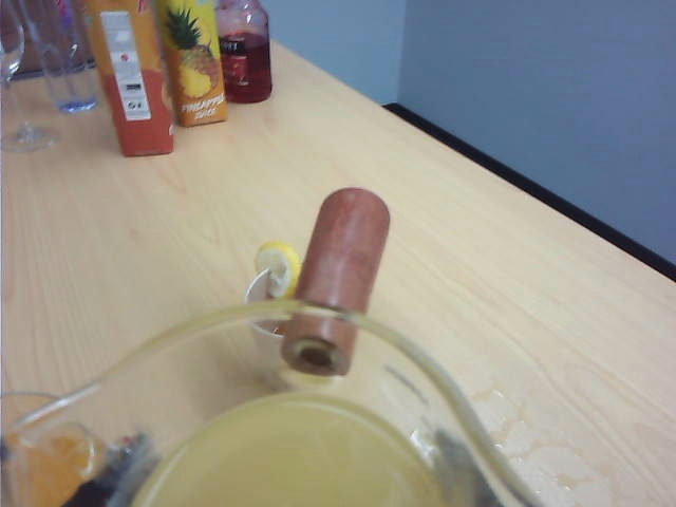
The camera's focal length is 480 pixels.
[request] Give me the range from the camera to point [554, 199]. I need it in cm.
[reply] 187.8cm
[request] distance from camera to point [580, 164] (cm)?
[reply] 171.8cm
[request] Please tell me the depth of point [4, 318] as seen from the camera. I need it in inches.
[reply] 16.9in
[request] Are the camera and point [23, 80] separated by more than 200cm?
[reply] no
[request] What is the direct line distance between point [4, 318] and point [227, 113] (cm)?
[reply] 46.5cm
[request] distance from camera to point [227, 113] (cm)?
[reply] 78.0cm
